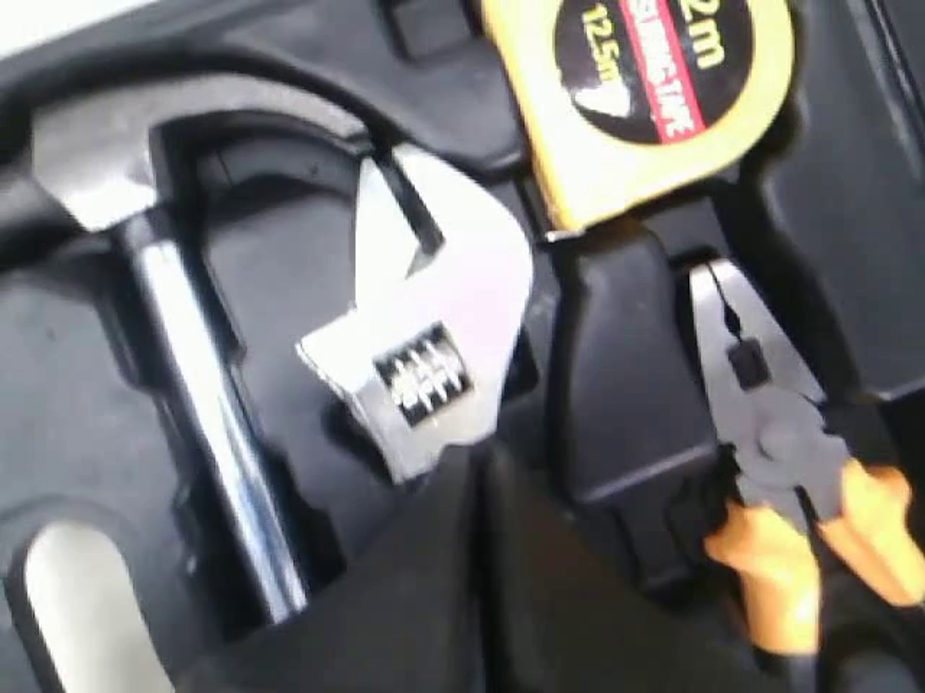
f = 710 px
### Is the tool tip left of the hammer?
no

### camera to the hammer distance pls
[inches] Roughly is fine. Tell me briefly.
It's roughly 5 in from the lens.

